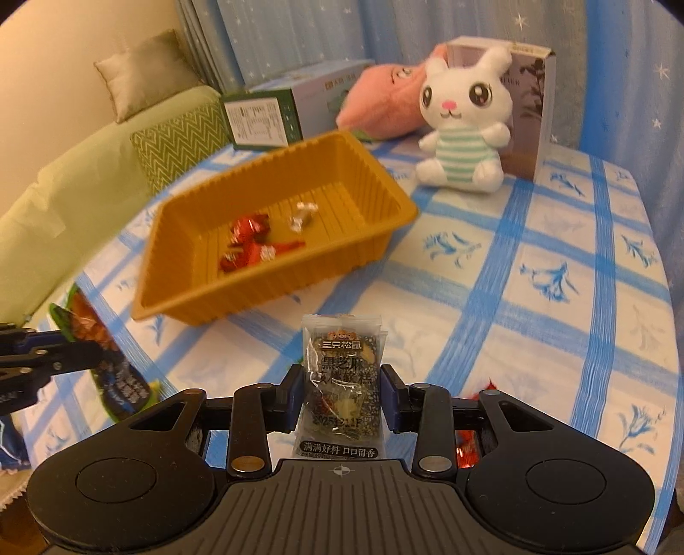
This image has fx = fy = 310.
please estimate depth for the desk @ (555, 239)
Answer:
Relative to the camera, the desk @ (555, 239) sits at a depth of 29.3 cm.
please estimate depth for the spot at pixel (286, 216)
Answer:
Relative to the camera, the spot at pixel (286, 216) sits at a depth of 39.1 cm.
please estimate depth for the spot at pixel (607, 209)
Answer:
Relative to the camera, the spot at pixel (607, 209) sits at a depth of 31.2 cm.
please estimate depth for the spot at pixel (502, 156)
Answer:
Relative to the camera, the spot at pixel (502, 156) sits at a depth of 37.5 cm.
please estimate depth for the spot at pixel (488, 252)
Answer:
Relative to the camera, the spot at pixel (488, 252) sits at a depth of 29.8 cm.
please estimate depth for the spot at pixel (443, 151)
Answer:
Relative to the camera, the spot at pixel (443, 151) sits at a depth of 34.5 cm.
